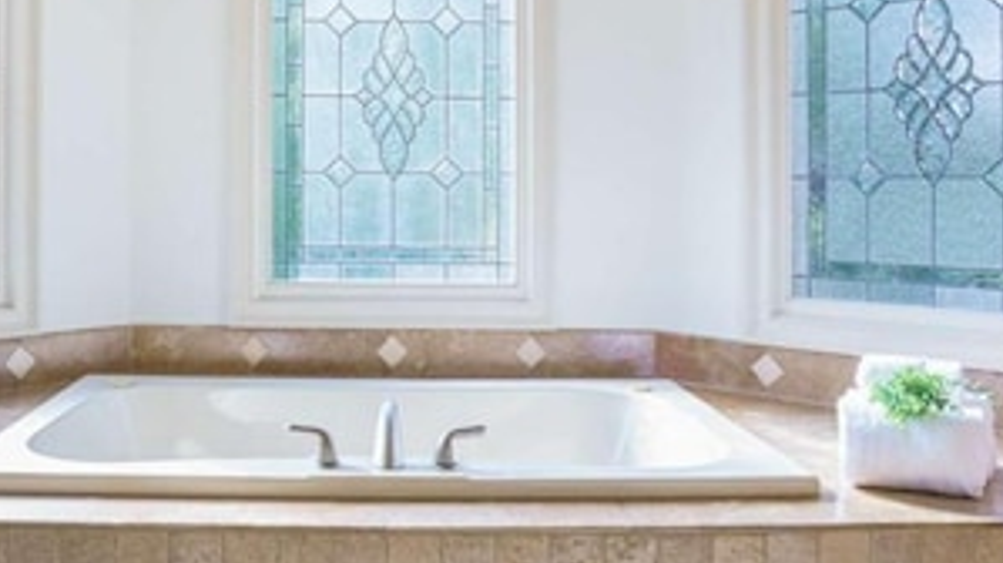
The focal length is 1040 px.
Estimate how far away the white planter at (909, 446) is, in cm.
208.0
